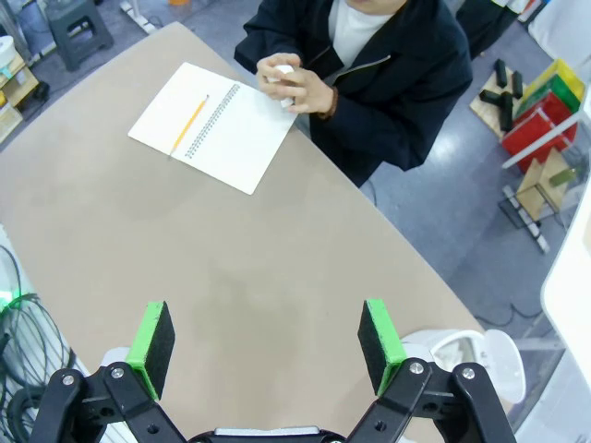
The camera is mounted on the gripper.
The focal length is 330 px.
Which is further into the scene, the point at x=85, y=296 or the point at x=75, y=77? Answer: the point at x=75, y=77
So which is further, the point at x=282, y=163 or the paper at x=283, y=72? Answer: the point at x=282, y=163
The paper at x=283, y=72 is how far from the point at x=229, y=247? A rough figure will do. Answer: ~303 mm
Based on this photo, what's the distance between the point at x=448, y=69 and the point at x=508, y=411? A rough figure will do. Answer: ~709 mm
